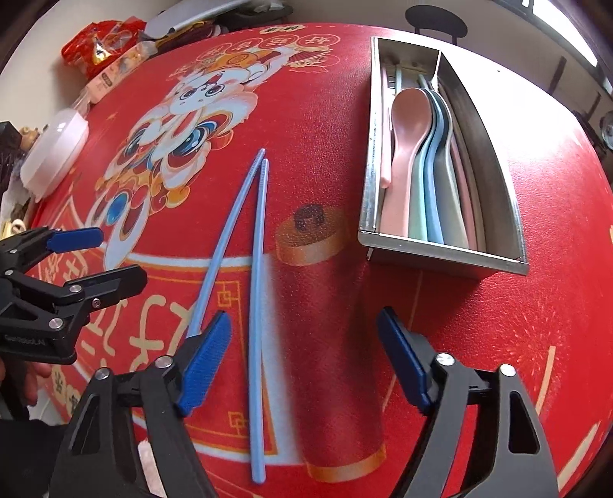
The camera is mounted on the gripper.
Where in the image do you see the tray, and how far from the camera (in centimetres)?
=> (368,165), 11.0 centimeters
Find a pink spoon and give the pixel.
=> (406,126)
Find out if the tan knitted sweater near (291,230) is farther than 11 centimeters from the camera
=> This image doesn't seem to have a tan knitted sweater in it.
